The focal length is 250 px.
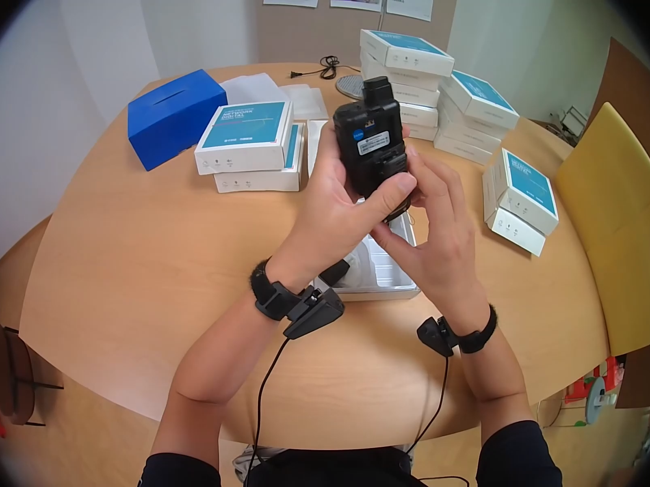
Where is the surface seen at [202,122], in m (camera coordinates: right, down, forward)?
(-0.297, -0.300, 0.507)

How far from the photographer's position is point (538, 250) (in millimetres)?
445

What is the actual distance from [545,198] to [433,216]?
0.505m

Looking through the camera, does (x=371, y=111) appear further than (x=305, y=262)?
No

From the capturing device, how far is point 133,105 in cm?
48.3

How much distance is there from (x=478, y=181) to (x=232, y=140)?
1.995ft

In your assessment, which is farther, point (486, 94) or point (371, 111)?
point (486, 94)

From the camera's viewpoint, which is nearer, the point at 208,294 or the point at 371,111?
the point at 371,111

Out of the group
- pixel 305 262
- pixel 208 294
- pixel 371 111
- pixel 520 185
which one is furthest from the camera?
pixel 520 185

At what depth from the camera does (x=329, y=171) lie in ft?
0.643

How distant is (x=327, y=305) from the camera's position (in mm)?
245

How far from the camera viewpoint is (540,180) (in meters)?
0.452

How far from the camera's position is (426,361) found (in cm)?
35.8

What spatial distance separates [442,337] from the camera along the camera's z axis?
0.279 metres

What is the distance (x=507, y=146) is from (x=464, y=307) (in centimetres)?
112.3

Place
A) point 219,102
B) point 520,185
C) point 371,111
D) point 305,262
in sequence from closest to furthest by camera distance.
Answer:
1. point 371,111
2. point 305,262
3. point 520,185
4. point 219,102

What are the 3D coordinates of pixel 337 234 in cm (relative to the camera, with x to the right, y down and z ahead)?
(1.0, -0.7, 20.0)

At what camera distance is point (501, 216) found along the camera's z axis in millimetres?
453

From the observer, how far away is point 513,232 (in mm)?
450

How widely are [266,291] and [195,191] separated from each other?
0.388 meters

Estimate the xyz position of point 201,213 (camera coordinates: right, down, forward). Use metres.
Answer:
(-0.247, -0.061, 0.459)

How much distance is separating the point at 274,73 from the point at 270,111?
19.35 inches

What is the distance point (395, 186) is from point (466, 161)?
57.6cm
